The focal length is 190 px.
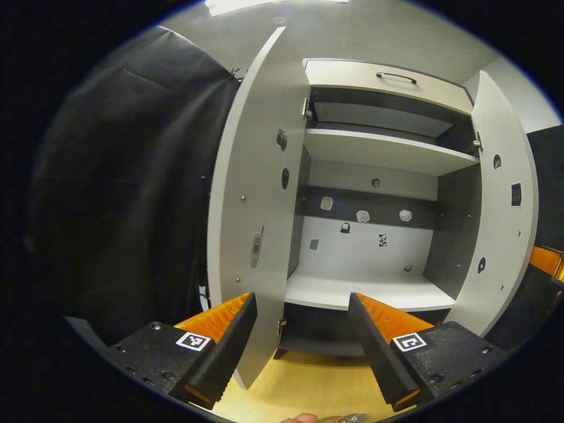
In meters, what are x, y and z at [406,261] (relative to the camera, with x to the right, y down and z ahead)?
(0.447, 0.209, 0.552)

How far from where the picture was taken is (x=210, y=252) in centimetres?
16.3

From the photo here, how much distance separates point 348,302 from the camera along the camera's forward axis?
1.228 ft

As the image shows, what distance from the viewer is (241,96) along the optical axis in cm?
15.4

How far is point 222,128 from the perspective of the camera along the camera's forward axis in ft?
2.475

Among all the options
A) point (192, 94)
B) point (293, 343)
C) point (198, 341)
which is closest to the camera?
point (198, 341)

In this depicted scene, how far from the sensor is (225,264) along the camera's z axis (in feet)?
0.554

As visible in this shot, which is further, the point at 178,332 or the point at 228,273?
the point at 228,273

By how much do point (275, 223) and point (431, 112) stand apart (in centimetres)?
55.0

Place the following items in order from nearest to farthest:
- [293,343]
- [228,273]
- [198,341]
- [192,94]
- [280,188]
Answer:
[198,341] < [228,273] < [280,188] < [293,343] < [192,94]

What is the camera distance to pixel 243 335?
0.337 feet

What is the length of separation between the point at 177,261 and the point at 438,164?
0.972m

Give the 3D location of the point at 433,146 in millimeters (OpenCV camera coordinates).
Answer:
(364, -187, 322)

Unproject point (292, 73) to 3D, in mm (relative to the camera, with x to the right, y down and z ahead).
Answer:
(8, -279, 250)

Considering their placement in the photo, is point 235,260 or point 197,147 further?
point 197,147

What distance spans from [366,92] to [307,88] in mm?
157

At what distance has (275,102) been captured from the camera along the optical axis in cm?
22.0

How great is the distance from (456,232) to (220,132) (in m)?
0.986

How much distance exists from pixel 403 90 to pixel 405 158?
9.11 inches

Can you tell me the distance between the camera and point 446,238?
1.348 ft

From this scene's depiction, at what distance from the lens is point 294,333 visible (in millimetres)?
444

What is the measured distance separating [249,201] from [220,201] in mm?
52
